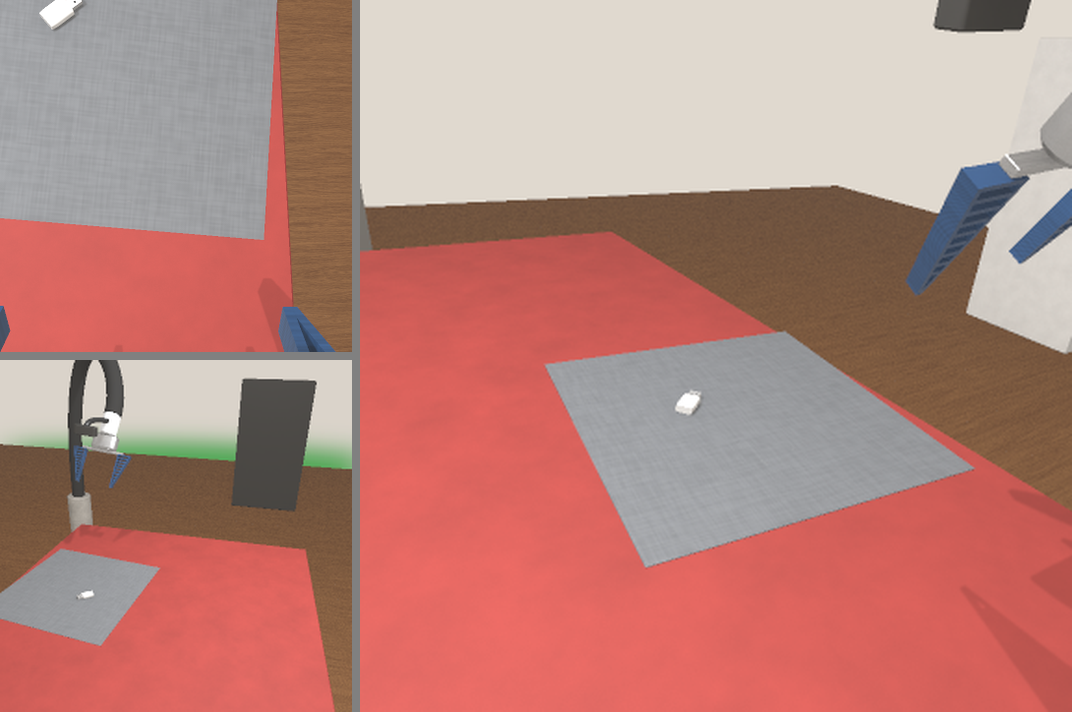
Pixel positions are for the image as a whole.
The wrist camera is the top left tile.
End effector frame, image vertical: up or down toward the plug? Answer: up
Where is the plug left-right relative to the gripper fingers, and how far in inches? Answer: 3.6 left
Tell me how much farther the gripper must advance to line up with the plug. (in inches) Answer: 11.0
